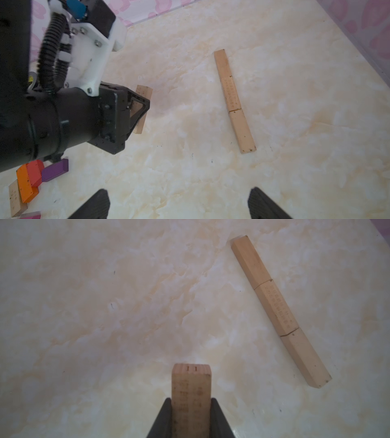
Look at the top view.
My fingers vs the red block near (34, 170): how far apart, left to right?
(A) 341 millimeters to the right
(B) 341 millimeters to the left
(B) 341 millimeters to the left
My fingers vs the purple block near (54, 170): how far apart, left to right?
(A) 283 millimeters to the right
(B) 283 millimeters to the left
(B) 283 millimeters to the left
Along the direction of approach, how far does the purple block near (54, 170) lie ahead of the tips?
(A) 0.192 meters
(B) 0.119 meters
(A) 0.192 meters
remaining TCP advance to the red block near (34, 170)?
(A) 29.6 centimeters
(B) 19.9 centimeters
(B) 19.9 centimeters
